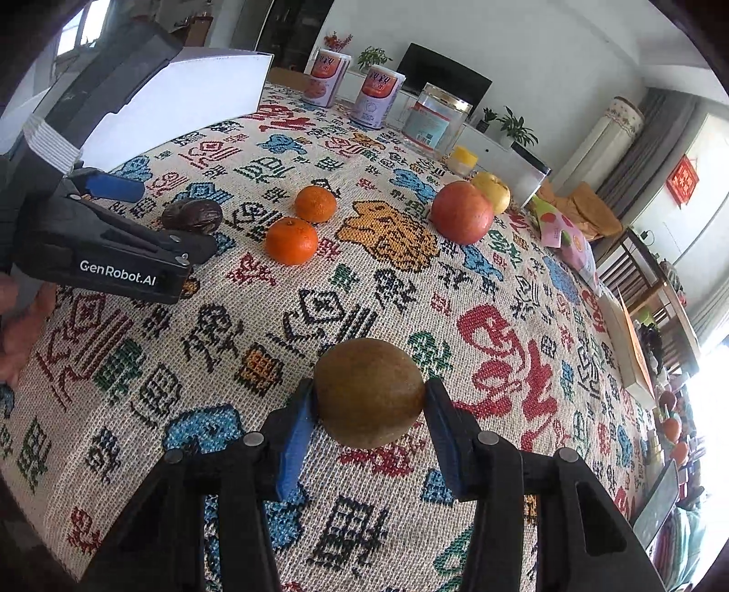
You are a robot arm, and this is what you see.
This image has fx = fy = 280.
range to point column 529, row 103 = 1.780 metres
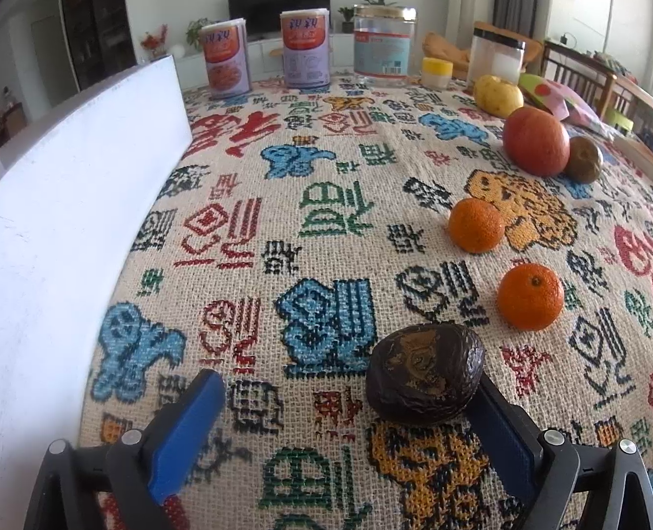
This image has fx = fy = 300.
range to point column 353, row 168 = 0.215 metres
